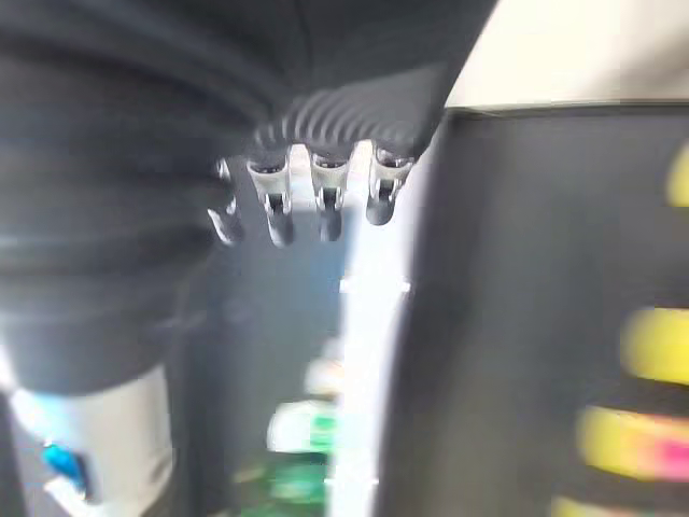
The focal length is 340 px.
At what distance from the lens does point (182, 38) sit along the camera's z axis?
0.140 feet

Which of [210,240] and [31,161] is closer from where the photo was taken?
[31,161]

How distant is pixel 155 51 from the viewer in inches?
1.70

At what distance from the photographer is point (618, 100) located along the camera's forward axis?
0.292 meters

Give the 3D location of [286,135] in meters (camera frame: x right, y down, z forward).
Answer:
(-0.010, -0.032, 0.079)

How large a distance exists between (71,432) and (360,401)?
24.4 cm

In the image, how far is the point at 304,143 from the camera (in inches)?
3.38

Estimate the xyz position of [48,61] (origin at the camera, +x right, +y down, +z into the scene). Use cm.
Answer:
(-3.3, -2.5, 4.0)

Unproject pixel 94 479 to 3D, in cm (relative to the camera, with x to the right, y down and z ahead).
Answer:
(-5.7, 5.0, 8.3)

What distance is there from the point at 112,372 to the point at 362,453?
0.282m

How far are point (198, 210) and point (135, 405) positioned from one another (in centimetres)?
4.7

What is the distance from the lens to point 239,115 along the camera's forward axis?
0.060 metres

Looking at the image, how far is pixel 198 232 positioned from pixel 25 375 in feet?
0.140

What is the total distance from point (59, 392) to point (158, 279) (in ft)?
0.103

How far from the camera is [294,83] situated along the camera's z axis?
0.062 meters

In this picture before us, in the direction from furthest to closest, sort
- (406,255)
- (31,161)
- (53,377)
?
1. (406,255)
2. (53,377)
3. (31,161)

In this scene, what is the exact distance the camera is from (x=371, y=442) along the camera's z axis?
30.0cm

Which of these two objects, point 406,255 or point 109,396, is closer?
point 109,396

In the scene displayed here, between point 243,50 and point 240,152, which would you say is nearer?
point 243,50

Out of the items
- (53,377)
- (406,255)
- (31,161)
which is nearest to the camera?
(31,161)

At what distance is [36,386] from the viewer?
0.220 ft

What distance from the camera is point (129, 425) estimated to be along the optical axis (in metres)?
0.078

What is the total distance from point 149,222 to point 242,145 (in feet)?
0.079
